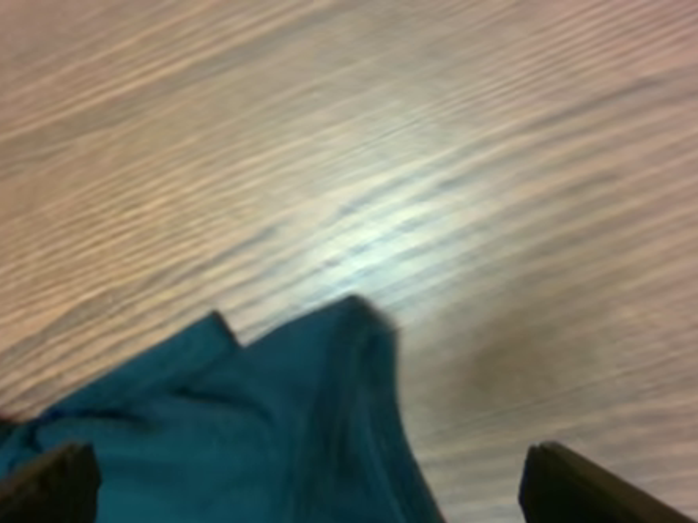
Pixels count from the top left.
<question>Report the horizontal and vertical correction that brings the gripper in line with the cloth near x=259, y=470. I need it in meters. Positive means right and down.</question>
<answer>-0.024, 0.111</answer>
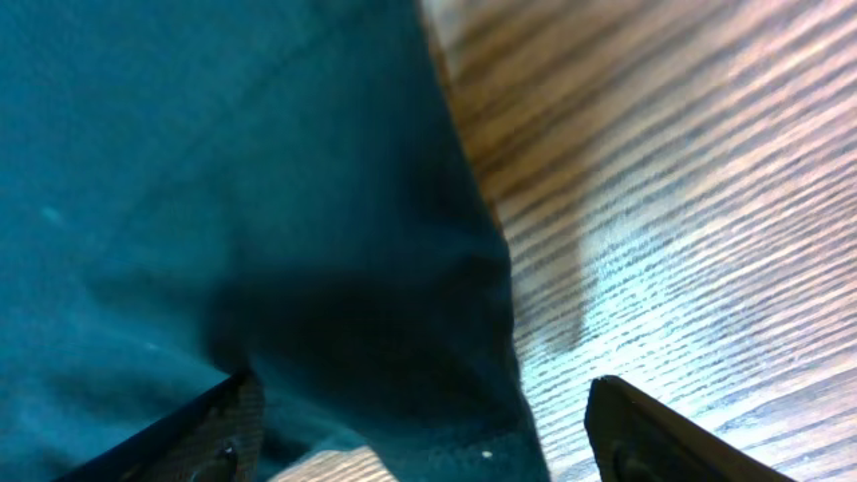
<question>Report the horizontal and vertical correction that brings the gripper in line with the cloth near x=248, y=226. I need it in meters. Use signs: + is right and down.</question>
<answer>-0.038, -0.035</answer>
